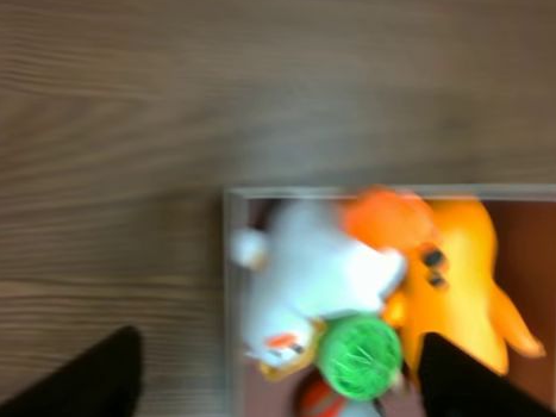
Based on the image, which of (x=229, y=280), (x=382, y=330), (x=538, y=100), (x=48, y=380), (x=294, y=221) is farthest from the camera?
(x=538, y=100)

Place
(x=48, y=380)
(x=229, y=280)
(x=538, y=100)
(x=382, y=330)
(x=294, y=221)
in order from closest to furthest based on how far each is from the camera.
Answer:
(x=48, y=380)
(x=294, y=221)
(x=382, y=330)
(x=229, y=280)
(x=538, y=100)

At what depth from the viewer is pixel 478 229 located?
23.2 cm

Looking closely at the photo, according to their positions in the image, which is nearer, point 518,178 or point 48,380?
point 48,380

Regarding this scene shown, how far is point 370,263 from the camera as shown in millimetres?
208

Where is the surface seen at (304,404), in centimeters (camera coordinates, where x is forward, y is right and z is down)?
(26.2, 1.8, 13.4)

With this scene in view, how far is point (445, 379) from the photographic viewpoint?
84mm

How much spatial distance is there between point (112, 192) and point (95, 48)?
9.6 centimetres

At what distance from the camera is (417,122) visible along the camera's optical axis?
0.937 ft

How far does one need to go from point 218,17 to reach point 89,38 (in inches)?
3.38

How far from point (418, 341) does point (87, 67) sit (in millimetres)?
282

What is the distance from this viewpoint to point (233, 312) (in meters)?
0.275

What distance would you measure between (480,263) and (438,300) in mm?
33

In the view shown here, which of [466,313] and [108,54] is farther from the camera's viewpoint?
[108,54]

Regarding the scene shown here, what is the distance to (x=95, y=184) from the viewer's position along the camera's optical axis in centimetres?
26.1

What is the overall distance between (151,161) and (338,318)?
16.2cm

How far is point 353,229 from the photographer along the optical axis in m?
0.168

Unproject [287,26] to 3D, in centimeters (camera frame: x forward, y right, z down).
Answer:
(27.0, 0.7, -12.7)

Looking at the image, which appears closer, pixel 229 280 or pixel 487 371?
pixel 487 371

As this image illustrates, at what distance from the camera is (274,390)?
0.930 feet

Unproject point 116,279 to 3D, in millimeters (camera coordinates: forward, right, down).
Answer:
(266, -111, 49)

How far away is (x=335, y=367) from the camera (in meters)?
0.237

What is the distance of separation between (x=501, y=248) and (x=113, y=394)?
0.272 meters
